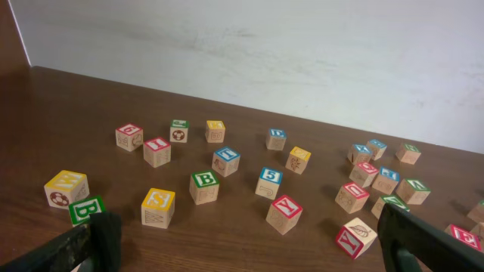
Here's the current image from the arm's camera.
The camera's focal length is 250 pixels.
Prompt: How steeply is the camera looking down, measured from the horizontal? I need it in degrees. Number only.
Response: 30

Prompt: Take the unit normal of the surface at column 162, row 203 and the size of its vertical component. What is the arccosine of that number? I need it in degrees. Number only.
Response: 1

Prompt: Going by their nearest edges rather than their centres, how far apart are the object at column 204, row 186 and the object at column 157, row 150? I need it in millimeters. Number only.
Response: 68

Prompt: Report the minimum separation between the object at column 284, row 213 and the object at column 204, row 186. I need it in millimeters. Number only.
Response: 69

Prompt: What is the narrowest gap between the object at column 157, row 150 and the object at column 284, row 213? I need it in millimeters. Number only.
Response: 171

